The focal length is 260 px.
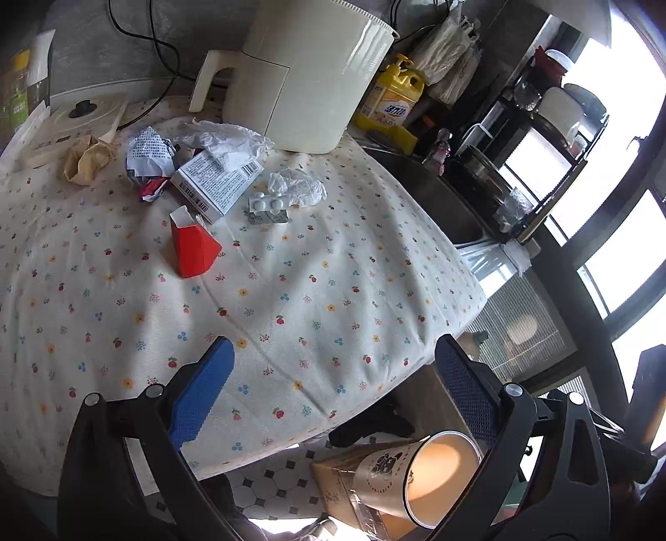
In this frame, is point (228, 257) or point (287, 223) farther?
point (287, 223)

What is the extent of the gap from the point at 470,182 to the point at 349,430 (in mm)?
1096

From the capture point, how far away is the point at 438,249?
362mm

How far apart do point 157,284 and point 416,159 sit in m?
0.69

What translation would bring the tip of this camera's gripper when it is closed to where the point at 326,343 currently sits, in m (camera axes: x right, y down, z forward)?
(-0.004, 0.027, 0.071)

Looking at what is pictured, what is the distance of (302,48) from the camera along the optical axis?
0.23 meters

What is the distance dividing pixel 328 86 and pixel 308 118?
0.187 feet

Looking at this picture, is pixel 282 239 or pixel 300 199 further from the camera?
pixel 300 199

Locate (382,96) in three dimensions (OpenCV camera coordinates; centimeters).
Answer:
(12.9, -43.6, 54.5)

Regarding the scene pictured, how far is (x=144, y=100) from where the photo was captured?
31.9cm

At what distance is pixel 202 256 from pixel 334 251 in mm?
137

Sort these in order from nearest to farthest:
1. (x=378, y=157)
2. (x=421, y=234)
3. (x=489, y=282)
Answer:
1. (x=421, y=234)
2. (x=489, y=282)
3. (x=378, y=157)

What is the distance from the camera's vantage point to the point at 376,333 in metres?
0.23

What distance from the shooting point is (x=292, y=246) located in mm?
255

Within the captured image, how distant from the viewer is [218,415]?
0.13 meters

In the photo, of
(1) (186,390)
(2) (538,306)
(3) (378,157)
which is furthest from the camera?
(2) (538,306)

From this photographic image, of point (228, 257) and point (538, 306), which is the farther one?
point (538, 306)

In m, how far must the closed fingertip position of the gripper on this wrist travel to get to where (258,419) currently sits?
0.08

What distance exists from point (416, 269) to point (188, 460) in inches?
11.63

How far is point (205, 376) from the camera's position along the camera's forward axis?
0.08m

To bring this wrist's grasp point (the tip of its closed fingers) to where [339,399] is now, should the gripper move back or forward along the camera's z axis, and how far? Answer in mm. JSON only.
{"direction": "forward", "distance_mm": 45}

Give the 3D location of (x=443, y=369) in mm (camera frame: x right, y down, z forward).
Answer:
(47, 43, 95)

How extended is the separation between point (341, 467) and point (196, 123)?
0.93 m

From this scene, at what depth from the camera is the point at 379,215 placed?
346 mm

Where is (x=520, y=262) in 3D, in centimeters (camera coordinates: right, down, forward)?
(52.2, -1.0, 56.9)

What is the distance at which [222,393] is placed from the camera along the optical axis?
5.52 inches

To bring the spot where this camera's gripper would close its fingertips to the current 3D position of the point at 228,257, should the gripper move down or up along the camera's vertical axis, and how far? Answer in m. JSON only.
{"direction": "up", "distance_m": 0.042}
